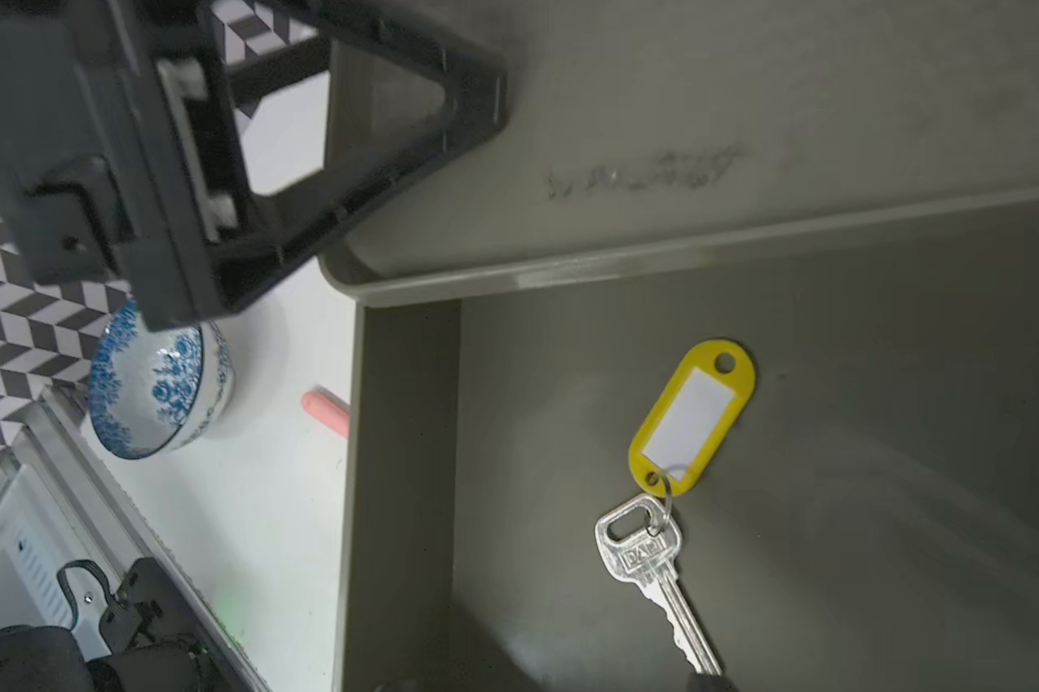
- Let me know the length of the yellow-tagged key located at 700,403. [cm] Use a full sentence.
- The length of the yellow-tagged key located at 700,403 is about 5.9 cm.
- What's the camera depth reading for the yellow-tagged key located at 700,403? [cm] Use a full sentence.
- Relative to the camera, the yellow-tagged key located at 700,403 sits at a depth of 19.7 cm.
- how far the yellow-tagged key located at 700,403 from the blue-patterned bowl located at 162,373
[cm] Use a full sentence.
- The straight-line distance between the yellow-tagged key located at 700,403 and the blue-patterned bowl located at 162,373 is 43.0 cm.
